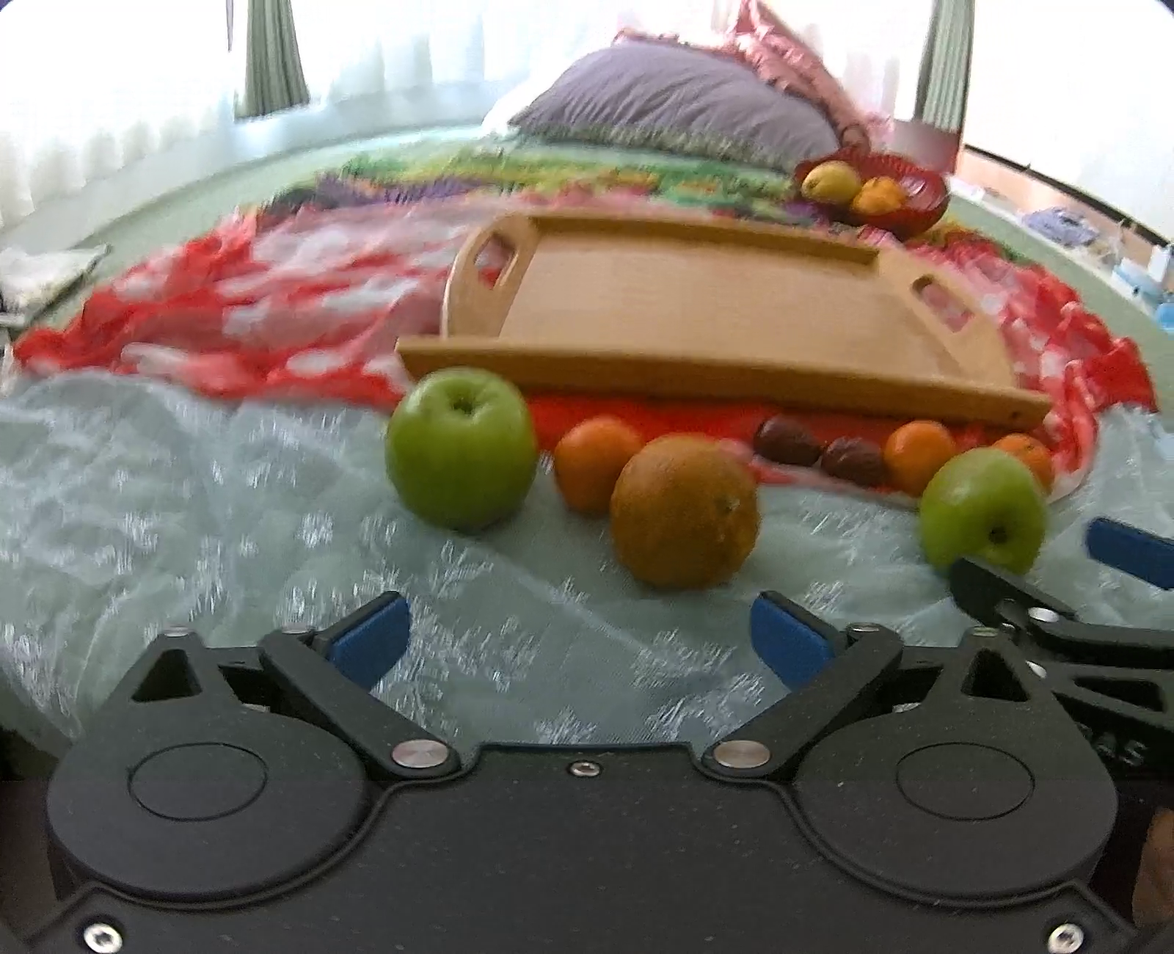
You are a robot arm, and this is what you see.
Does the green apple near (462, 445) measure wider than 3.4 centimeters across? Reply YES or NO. YES
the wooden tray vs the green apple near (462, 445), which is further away the wooden tray
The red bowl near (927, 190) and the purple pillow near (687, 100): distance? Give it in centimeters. 52.5 centimeters
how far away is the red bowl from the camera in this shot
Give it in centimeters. 55.7 centimeters
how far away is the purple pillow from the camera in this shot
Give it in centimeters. 87.1 centimeters
